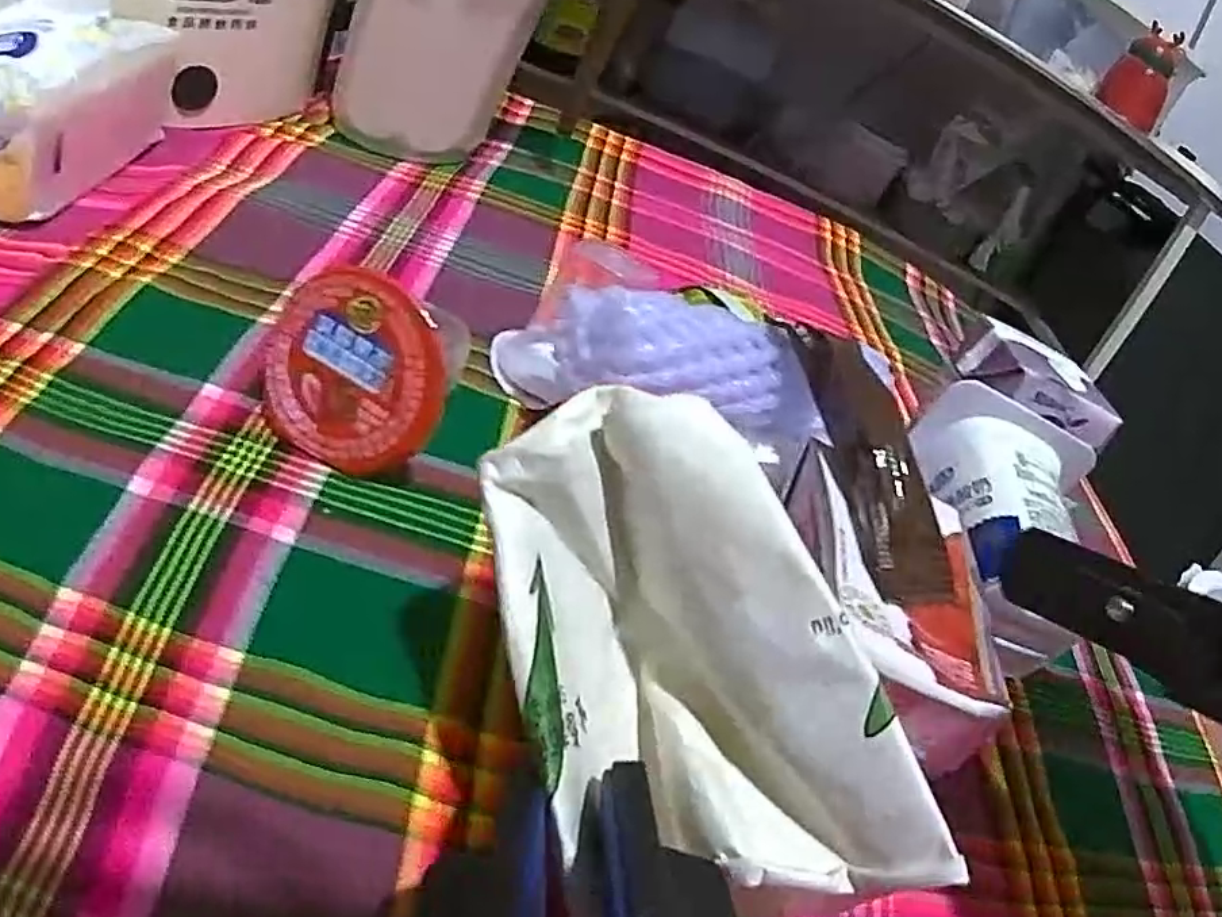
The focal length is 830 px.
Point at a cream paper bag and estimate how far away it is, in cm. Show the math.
Location: (673, 626)
Edge pixels: (538, 744), (839, 607)
Apparent span = √((839 - 538)² + (744 - 607)²) = 331 px
Real span ≈ 4.9 cm
Depth = focal length · real span / apparent span = 830 · 4.9 / 331 = 12.3 cm
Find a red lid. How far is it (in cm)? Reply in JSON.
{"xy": [358, 383], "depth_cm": 17.6}
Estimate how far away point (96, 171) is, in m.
0.23
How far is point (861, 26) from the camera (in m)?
1.04
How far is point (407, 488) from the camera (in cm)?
19.0
